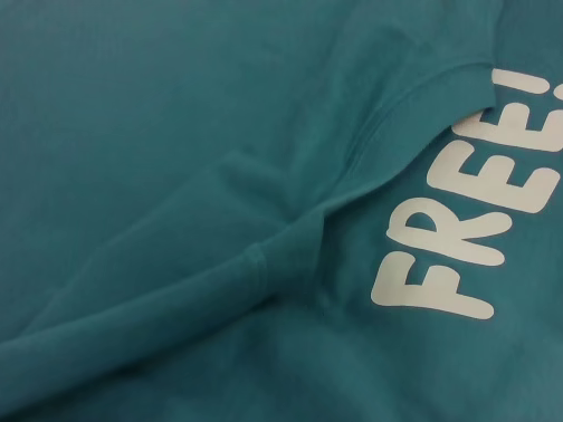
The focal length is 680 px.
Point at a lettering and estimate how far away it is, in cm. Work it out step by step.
Position in the image: (476, 189)
Edges: (435, 159), (549, 196)
Size in pixels = √((549 - 435)² + (196 - 159)²) = 120 px
Actual size ≈ 5.1 cm
Depth = focal length · actual size / size in pixels = 680 · 5.1 / 120 = 28.9 cm
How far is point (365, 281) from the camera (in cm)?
27.1
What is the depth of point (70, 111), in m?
0.35
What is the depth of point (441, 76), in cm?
33.6
